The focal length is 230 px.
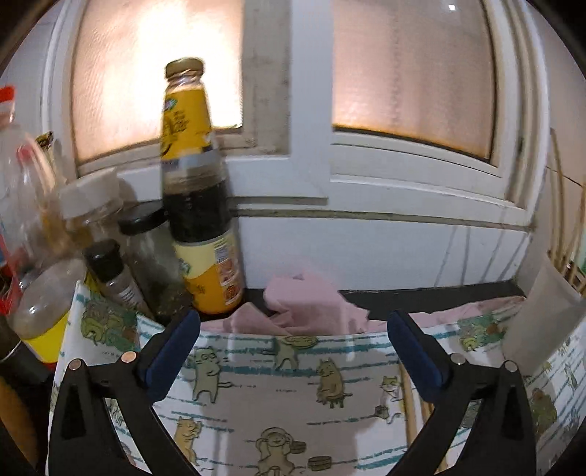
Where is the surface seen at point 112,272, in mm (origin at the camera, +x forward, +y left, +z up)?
(146, 153, -24)

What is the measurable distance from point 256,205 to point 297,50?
154 mm

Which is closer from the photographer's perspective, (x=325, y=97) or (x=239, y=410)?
(x=239, y=410)

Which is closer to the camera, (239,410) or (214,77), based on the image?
(239,410)

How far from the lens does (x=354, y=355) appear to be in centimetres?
16.9

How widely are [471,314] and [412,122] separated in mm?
256

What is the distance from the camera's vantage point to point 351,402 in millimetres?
138

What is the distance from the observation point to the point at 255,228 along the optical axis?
8.73 inches

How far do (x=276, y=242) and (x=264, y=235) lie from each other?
0.013 m

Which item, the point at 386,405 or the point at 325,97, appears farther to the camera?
the point at 325,97

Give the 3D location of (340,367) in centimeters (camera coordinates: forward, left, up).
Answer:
(16.2, -4.0, -10.1)

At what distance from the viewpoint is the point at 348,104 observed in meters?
0.237

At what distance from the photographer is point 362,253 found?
0.756 ft

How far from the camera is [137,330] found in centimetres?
15.4

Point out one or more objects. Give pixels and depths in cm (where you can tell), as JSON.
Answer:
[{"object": "pale cup", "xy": [542, 315]}, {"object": "cat-print cloth", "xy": [278, 388], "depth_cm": 14.8}, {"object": "small pepper grinder", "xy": [114, 275], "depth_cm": 14.9}, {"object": "black-lidded jar", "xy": [154, 256], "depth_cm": 18.6}, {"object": "crumpled pink cloth", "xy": [311, 304], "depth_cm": 20.5}, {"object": "tall yellow-labelled sauce bottle", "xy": [194, 190], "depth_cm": 14.7}]

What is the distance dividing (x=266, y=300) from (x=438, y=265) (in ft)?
0.688

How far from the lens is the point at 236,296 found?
0.693ft

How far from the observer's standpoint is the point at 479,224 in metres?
0.210
